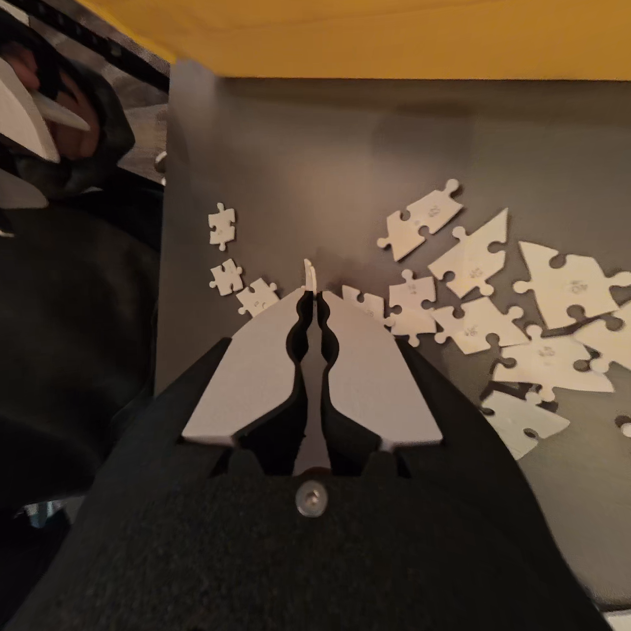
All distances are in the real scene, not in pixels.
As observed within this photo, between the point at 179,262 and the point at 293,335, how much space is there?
8.54 inches

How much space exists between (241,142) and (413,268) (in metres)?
0.164

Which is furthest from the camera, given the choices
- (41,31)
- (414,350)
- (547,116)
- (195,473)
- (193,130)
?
(41,31)

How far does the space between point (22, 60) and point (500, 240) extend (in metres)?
0.292

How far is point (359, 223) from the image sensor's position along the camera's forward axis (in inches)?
6.33

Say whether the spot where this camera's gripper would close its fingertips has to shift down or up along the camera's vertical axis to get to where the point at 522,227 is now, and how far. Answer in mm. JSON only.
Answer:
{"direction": "up", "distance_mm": 30}

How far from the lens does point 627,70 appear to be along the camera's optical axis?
93mm

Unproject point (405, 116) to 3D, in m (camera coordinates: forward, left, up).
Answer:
(0.142, -0.048, 0.107)

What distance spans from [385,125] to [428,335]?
0.392 ft

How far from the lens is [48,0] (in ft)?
6.090

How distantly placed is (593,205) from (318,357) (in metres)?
0.155

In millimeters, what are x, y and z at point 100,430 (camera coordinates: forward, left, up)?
(312, 254, -136)

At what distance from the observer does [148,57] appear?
114.7 cm

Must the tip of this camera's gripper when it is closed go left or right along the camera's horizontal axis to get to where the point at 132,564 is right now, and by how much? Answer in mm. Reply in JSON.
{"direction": "left", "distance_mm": 28}

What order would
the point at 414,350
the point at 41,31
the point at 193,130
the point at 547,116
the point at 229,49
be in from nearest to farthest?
the point at 414,350 → the point at 547,116 → the point at 229,49 → the point at 193,130 → the point at 41,31

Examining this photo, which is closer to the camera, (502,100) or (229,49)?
(502,100)

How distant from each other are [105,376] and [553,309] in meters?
0.403

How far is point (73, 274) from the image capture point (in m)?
0.286

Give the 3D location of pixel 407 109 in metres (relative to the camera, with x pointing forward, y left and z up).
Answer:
(0.141, -0.049, 0.110)

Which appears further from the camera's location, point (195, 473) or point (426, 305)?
point (426, 305)

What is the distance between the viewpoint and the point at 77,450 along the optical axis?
302 mm

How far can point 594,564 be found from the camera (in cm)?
11.9

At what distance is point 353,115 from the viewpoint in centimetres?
15.6

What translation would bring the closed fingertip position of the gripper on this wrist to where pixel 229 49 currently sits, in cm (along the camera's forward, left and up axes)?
(1.2, 4.9, 14.5)

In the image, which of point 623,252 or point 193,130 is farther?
point 193,130

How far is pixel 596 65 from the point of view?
94 mm

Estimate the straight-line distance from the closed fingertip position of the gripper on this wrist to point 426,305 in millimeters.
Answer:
62
